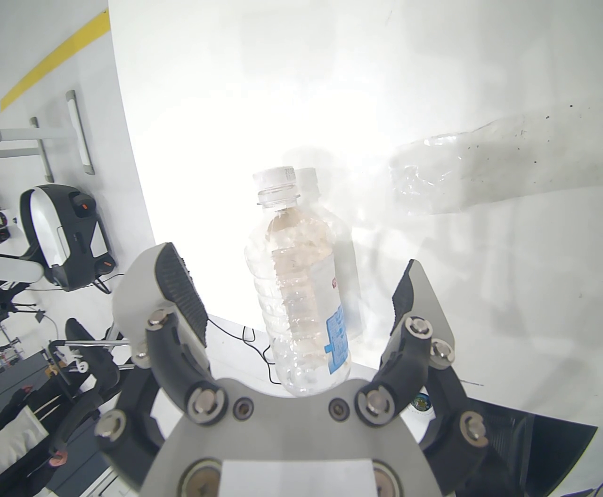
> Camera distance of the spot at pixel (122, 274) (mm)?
~1594 mm.
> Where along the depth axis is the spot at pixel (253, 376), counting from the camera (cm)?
~131.9 cm.
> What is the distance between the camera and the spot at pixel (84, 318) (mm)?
~2102 mm.
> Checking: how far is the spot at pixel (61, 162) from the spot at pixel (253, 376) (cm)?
~192.1 cm.
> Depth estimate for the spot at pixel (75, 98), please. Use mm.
~1160 mm.
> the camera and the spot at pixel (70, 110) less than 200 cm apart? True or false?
True.
